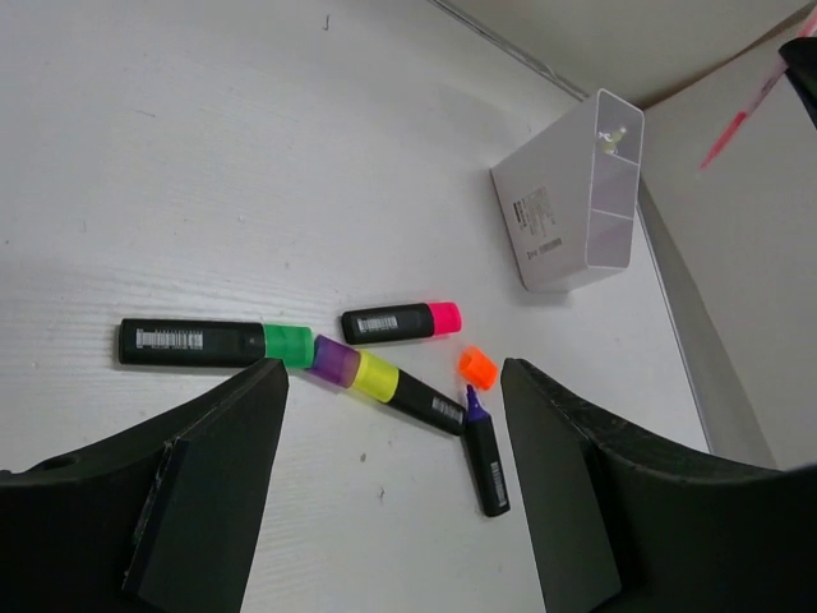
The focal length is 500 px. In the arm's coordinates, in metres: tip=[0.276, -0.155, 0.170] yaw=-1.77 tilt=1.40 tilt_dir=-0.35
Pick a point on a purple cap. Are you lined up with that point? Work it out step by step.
Purple cap: pixel (336, 363)
Where the gripper would land if it went straight down: (208, 451)
Error right in the picture: about 0.066 m
Error up in the picture: about 0.059 m
Picture right, in the arm's axes = (cos(yaw), sin(yaw)) = (cos(-1.77), sin(-1.77)) = (-0.198, -0.980)
Picture up, in the arm's axes = (-sin(yaw), cos(yaw)) = (0.980, -0.198)
Move = error right * picture right + error up * picture up = 0.066 * (-0.198, -0.980) + 0.059 * (0.980, -0.198) = (0.045, -0.076) m
Goal = tip + move = (0.276, -0.155) + (0.045, -0.076) = (0.321, -0.231) m
Distance to move = sqrt(0.045^2 + (-0.076)^2) = 0.088 m
Lined up (within 0.02 m)? 0.088 >= 0.02, so no
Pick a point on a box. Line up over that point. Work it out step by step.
Box: pixel (568, 184)
Where the gripper would land if it went straight down: (208, 451)
Error right in the picture: about 0.256 m
Error up in the picture: about 0.255 m
Picture right, in the arm's axes = (cos(yaw), sin(yaw)) = (cos(-1.77), sin(-1.77)) = (-0.198, -0.980)
Picture up, in the arm's axes = (-sin(yaw), cos(yaw)) = (0.980, -0.198)
Move = error right * picture right + error up * picture up = 0.256 * (-0.198, -0.980) + 0.255 * (0.980, -0.198) = (0.199, -0.301) m
Goal = tip + move = (0.276, -0.155) + (0.199, -0.301) = (0.475, -0.456) m
Distance to move = sqrt(0.199^2 + (-0.301)^2) = 0.361 m
Lined up to begin with (within 0.02 m)? 0.361 >= 0.02, so no
